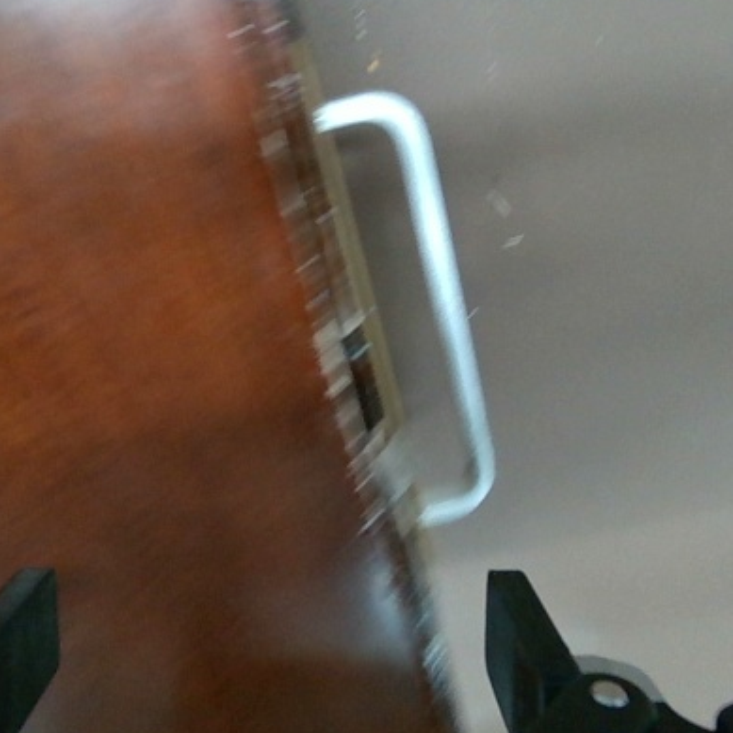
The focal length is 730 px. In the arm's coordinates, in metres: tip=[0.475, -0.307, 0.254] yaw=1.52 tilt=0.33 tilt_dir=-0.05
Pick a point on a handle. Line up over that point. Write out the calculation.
Handle: pixel (447, 304)
Spot straight below the gripper: (282, 450)
Gap right in the image ~ 0.085 m
Gap up in the image ~ -0.045 m (measured in the arm's xy plane; from this camera angle, the point appears above the landing spot)
Image right, in the arm's axes = (cos(yaw), sin(yaw)) = (cos(1.52), sin(1.52)) = (0.051, 0.999)
Image up, in the arm's axes = (-sin(yaw), cos(yaw)) = (-0.999, 0.051)
Move = gap right * image right + gap up * image up = 0.085 * (0.051, 0.999) + (-0.045) * (-0.999, 0.051) = (0.049, 0.083) m
Goal = tip + move = (0.475, -0.307) + (0.049, 0.083) = (0.524, -0.224) m
Length of the move = sqrt(0.049**2 + 0.083**2) = 0.096 m
Lined up already (within 0.02 m)? 0.096 >= 0.02, so no
